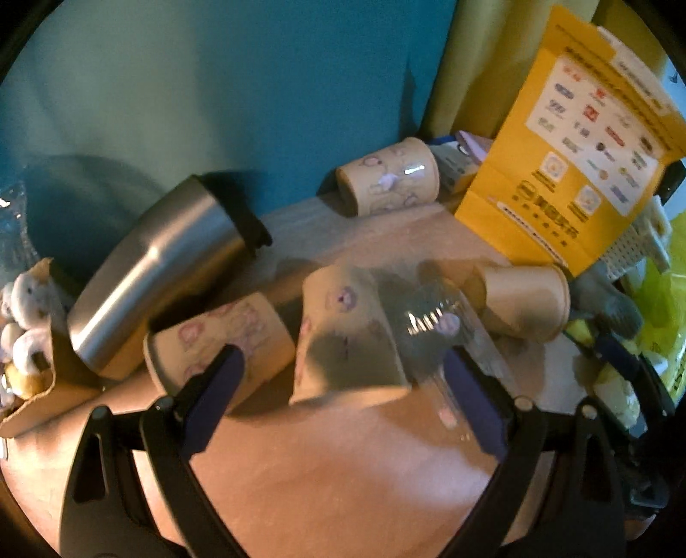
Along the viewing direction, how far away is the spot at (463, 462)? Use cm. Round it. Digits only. 16
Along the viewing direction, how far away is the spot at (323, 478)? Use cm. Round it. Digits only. 15
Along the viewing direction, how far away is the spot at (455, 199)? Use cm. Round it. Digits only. 30
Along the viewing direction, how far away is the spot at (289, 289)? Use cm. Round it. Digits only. 22
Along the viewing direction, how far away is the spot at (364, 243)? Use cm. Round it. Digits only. 25
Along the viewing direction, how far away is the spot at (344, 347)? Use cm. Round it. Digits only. 14
